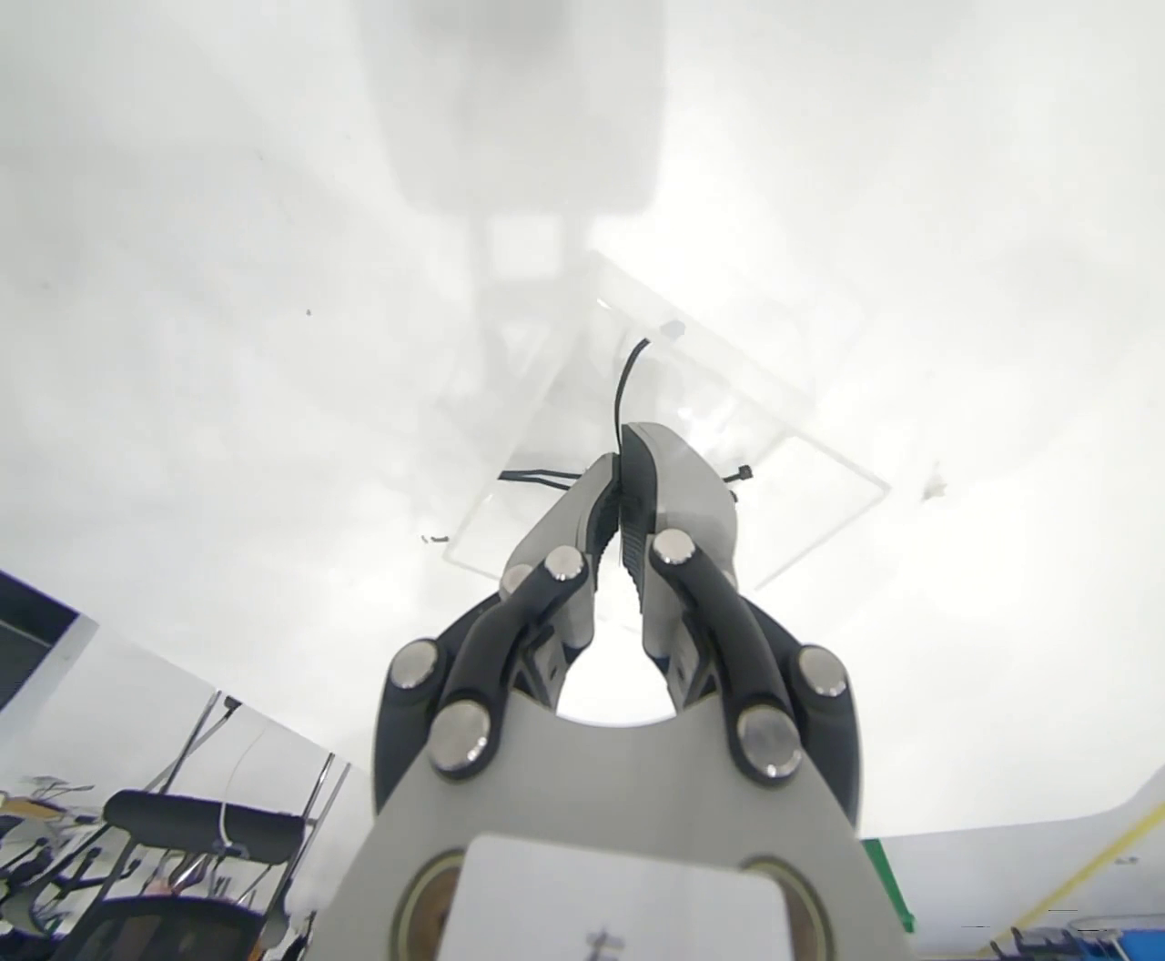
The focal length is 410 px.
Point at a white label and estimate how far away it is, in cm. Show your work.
Pixel: (528, 899)
Edges: (454, 897), (782, 897)
Size in the image = 782 - 454 = 328 px
True size ≈ 3.6 cm
Depth = focal length * true size / size in the image = 410 * 3.6 / 328 = 4.5 cm
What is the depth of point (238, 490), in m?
0.167
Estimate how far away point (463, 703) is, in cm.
6.0
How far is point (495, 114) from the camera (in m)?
0.099
